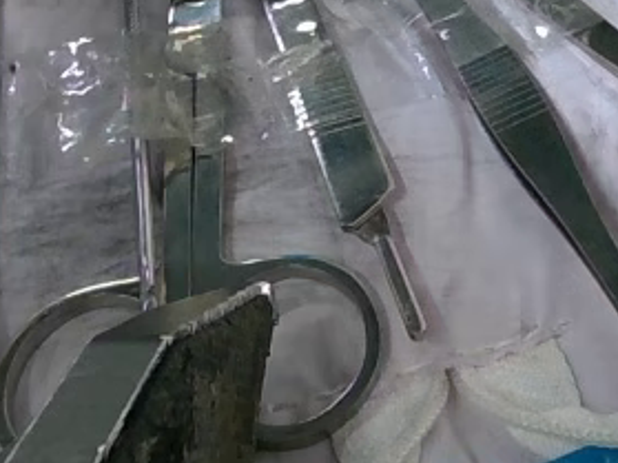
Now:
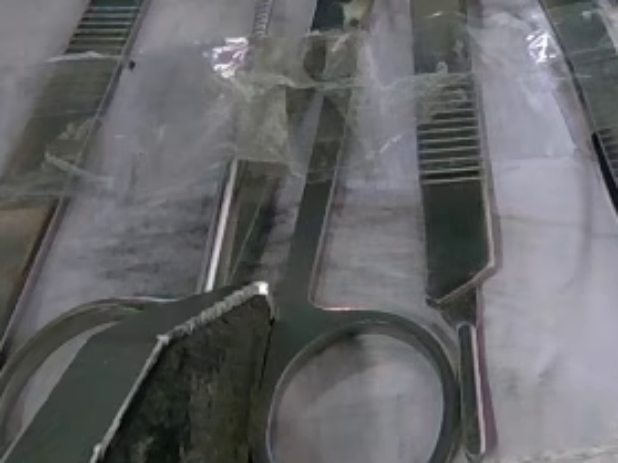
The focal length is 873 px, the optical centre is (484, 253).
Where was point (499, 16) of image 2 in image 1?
out of view
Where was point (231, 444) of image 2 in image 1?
on the gripper
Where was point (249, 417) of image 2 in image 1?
on the gripper
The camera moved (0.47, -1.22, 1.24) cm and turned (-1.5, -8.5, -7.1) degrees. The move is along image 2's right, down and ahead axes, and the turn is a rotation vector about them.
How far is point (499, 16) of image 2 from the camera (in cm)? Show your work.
In image 1: out of view, so can't triangulate
Estimated depth: about 14.1 cm
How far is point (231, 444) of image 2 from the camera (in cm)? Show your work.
In image 1: it moves with the camera, so can't triangulate
Estimated depth: about 8.8 cm
